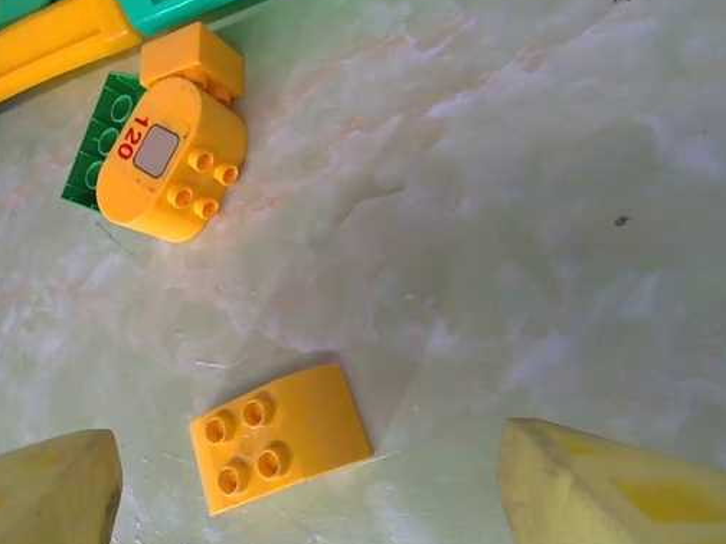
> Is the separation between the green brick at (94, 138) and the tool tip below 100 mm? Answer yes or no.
no
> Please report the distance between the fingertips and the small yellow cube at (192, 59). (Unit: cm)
Something like 17.0 cm.
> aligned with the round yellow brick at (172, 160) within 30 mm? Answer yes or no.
no
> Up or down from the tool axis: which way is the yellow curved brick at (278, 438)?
Move the gripper down.
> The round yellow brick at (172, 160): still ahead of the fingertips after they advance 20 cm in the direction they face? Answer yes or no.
no
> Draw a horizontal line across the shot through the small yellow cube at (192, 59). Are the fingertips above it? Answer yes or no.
No.
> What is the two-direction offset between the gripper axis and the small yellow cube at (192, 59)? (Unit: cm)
Go 4.3 cm to the left and 4.2 cm up.
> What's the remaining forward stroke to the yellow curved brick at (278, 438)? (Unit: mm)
About 64 mm, forward only.
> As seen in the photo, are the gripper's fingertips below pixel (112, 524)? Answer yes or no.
No.
